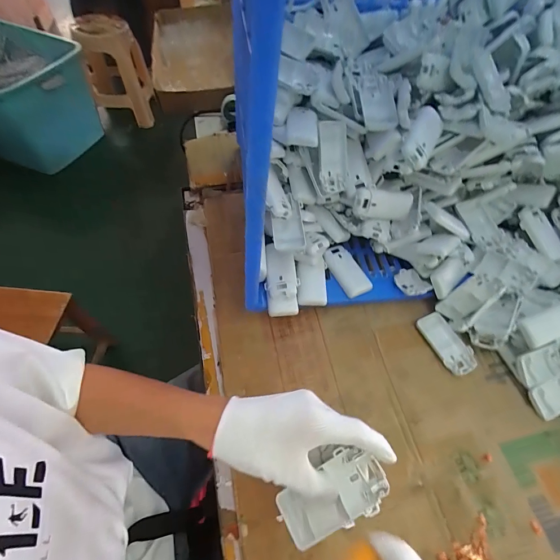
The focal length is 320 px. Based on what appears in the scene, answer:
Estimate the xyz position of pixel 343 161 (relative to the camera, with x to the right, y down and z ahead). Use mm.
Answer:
(96, -180, 482)

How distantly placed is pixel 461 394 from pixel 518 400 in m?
0.083

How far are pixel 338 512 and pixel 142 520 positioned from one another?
0.895 ft

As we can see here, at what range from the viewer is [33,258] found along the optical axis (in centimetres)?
186.1

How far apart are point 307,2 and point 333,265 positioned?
1.301ft

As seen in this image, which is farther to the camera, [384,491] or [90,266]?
[90,266]

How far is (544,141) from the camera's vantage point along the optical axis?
47.2cm

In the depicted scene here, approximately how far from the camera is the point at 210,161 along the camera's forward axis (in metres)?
0.672

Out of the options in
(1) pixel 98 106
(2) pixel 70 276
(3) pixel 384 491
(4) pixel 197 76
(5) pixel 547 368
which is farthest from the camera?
(2) pixel 70 276

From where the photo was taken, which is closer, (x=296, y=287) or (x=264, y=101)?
(x=264, y=101)

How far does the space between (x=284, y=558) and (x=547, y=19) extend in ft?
2.470

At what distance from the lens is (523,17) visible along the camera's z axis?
0.438 metres

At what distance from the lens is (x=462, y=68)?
44.4 centimetres

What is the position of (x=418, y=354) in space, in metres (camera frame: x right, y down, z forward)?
(0.208, 0.111, 0.477)

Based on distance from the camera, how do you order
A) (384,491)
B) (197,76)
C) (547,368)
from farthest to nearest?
(197,76) → (547,368) → (384,491)

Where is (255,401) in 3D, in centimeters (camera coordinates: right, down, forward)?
(-2.2, 11.1, 29.1)

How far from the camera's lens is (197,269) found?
548mm

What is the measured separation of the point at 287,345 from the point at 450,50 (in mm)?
496

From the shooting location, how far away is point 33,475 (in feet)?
0.792

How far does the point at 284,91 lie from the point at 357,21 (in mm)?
163

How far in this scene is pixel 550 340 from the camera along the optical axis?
45.1 cm

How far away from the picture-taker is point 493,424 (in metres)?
0.427

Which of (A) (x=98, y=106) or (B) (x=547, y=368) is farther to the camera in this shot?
(A) (x=98, y=106)
